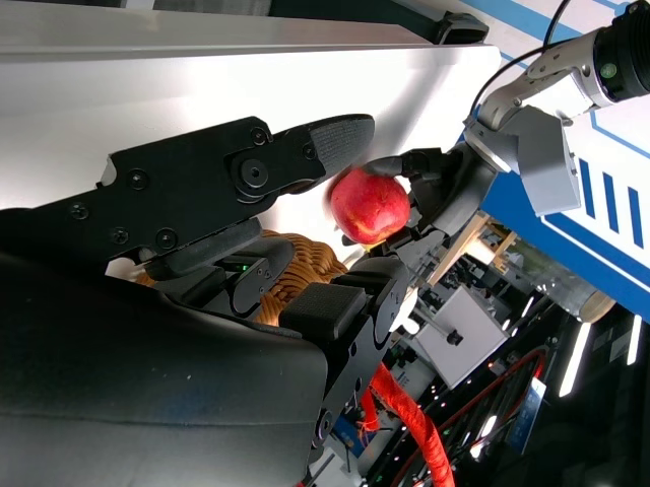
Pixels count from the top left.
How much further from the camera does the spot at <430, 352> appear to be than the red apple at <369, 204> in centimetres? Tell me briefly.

It's 145.3 centimeters farther away.

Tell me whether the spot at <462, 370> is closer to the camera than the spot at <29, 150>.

Nope.

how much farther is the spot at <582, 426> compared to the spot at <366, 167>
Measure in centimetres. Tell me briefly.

Estimated 345.5 centimeters.

